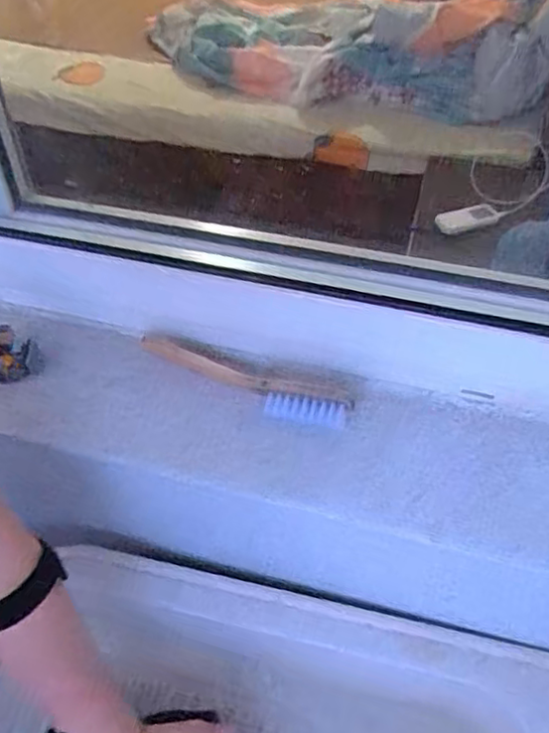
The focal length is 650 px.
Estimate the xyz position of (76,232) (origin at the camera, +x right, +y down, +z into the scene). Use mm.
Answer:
(-176, -118, 571)

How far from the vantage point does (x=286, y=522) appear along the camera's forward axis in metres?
0.546

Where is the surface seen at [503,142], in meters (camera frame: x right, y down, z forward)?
(0.532, -0.520, 1.539)

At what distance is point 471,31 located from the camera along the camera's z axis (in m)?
1.610

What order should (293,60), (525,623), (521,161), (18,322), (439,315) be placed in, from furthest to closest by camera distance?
(293,60) → (521,161) → (18,322) → (525,623) → (439,315)

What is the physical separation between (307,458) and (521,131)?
1.277m

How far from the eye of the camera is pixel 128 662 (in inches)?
24.92

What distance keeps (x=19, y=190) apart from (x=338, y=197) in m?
1.184

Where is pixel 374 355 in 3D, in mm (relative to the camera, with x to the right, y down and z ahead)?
(87, -10, 568)

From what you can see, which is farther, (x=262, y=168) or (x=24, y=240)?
(x=262, y=168)

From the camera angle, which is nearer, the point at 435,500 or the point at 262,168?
the point at 435,500

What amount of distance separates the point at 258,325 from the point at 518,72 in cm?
131.4

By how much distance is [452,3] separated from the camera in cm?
162.0

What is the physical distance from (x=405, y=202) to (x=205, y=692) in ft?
4.263

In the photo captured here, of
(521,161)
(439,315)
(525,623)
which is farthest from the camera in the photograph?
(521,161)

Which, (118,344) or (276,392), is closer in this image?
(276,392)

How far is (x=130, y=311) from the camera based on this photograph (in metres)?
0.594

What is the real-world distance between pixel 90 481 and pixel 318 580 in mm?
233

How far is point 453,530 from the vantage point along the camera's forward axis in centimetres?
51.4

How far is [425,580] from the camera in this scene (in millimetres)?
554

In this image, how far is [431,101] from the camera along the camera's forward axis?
63.45 inches

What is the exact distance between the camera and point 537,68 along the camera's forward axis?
153.9 cm

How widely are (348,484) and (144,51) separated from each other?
1.855 m
